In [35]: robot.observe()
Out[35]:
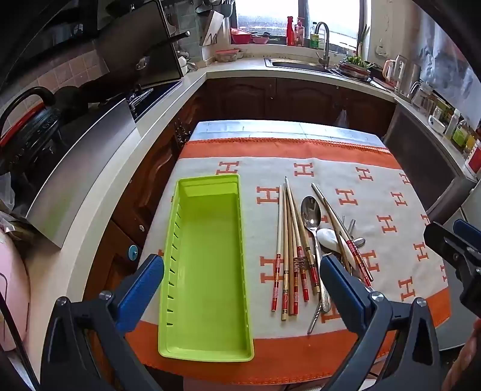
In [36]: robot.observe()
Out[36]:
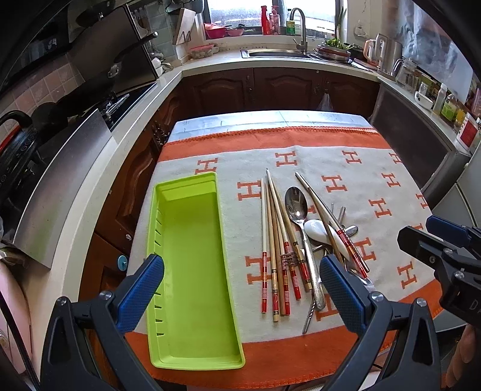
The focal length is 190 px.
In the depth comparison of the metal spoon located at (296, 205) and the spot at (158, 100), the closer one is the metal spoon located at (296, 205).
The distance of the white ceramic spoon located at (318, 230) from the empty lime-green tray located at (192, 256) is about 202 mm.
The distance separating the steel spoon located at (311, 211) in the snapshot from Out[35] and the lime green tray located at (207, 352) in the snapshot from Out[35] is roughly 284 mm.
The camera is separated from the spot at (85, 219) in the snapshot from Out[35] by 227 mm.
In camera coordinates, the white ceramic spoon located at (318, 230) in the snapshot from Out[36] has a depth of 268 mm.
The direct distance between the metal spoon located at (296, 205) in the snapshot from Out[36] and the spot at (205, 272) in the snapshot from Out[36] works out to 182 mm.
